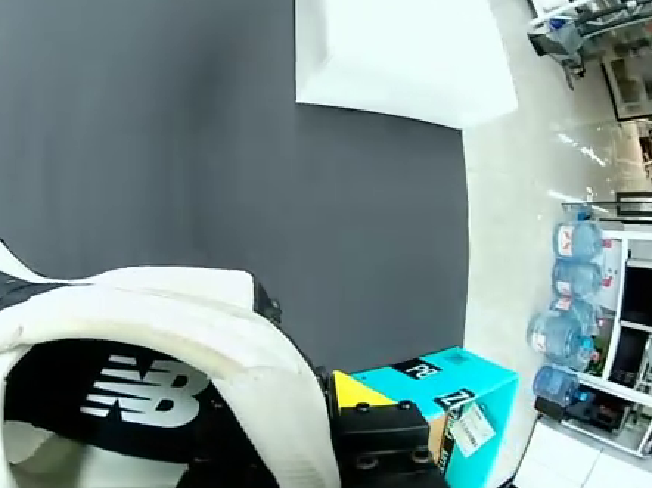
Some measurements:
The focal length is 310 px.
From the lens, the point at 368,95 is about 0.372 m away.
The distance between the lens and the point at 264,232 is 0.395 m.
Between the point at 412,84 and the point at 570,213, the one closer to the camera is the point at 412,84.
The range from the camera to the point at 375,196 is 0.450 m.
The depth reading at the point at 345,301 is 0.439 m.
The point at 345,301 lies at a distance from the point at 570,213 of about 2.606 m.
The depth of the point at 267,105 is 0.388 m.
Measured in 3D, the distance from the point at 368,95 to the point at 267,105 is 0.135 m.
